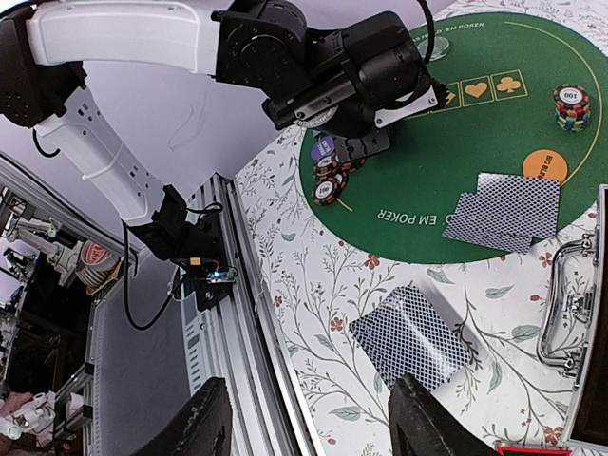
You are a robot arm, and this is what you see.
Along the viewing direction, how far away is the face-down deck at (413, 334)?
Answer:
25.8 centimeters
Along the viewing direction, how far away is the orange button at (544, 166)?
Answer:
25.8 centimeters
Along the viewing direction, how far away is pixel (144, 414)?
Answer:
42.7 centimeters
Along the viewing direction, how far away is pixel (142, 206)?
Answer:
38.1 centimeters
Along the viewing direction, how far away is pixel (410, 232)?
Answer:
32.6 centimeters
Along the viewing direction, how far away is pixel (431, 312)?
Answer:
25.0 centimeters
